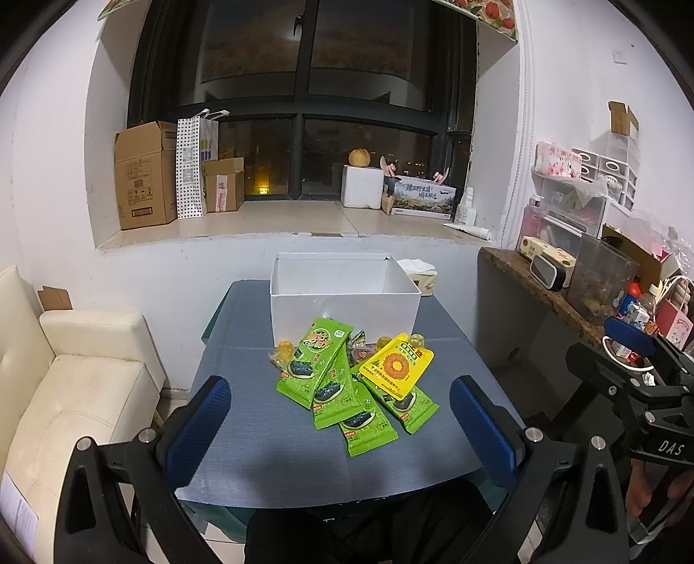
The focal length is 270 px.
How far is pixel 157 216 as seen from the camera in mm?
771

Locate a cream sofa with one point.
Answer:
(65, 391)

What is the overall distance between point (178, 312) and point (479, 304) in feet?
3.781

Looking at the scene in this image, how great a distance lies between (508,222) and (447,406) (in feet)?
2.563

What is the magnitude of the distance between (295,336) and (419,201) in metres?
0.853

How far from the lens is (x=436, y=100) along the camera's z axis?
1027 millimetres

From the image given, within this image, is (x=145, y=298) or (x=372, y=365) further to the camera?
(x=145, y=298)

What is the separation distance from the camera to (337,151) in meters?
1.128

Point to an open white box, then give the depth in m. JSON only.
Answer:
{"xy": [345, 310], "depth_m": 0.490}

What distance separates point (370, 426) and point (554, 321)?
4.472 feet

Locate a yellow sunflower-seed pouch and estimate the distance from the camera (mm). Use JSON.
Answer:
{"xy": [397, 367], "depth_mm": 431}

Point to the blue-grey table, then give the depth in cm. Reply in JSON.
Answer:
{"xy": [260, 460], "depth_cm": 30.5}

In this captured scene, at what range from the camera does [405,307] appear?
1.670ft

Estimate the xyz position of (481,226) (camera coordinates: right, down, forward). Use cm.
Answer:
(56.8, -30.1, 95.3)

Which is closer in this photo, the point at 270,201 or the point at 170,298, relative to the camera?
the point at 170,298

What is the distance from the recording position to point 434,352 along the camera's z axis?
533mm

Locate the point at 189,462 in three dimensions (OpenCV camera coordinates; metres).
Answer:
(-0.051, 0.055, 0.067)

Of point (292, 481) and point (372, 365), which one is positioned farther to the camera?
point (372, 365)

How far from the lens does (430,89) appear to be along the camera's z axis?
1.018 metres

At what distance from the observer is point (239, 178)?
964 millimetres

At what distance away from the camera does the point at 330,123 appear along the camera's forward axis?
105.4 centimetres
